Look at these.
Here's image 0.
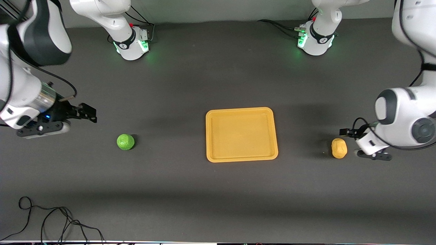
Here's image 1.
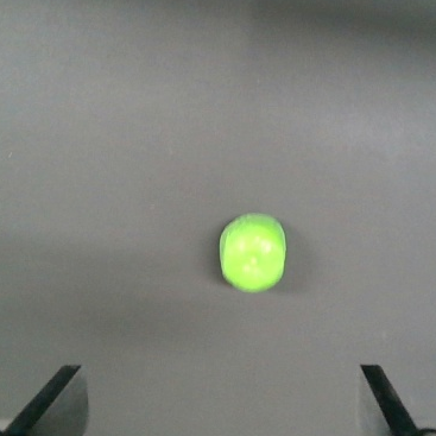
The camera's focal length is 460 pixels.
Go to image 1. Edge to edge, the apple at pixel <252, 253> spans 6.5 centimeters.
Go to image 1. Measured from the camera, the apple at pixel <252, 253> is 43.4 centimeters away.
